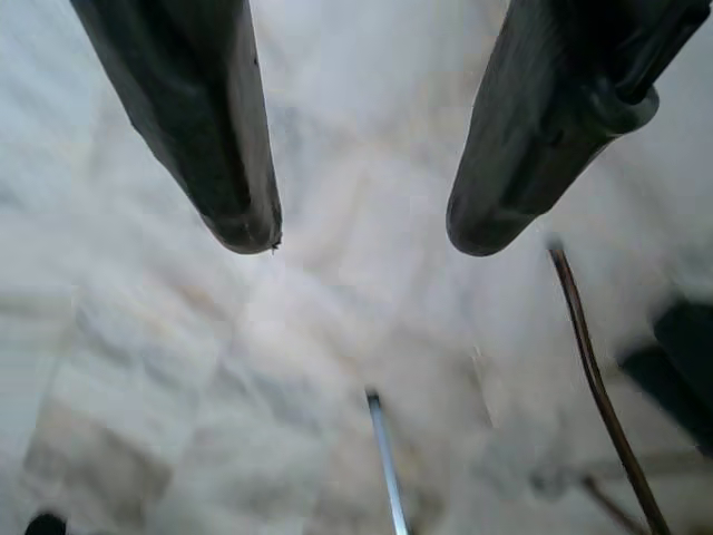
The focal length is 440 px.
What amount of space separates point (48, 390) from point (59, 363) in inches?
2.97

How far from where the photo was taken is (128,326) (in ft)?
2.736

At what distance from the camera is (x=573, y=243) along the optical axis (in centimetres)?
77.9

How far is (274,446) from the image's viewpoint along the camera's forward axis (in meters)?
0.963

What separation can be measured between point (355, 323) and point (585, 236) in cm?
43.8

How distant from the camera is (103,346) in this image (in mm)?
850

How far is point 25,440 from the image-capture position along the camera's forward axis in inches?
37.24

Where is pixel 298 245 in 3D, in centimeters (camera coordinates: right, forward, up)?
(-10.3, 77.1, 5.6)

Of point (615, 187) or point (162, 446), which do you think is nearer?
point (615, 187)

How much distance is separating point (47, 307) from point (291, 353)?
465mm

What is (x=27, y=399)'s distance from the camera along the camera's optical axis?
89.9cm

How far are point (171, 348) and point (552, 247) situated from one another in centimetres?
73.0

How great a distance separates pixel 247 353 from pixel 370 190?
1.290 ft

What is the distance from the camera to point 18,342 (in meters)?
0.848

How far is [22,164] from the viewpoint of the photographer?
0.763m

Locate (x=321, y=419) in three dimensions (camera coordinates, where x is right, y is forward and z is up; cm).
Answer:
(-7.5, 92.8, -29.7)

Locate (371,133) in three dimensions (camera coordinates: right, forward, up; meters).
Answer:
(0.022, 0.685, 0.225)

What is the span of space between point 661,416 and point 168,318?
101.9 centimetres

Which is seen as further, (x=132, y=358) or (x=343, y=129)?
(x=132, y=358)

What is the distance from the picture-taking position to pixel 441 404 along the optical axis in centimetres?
90.9
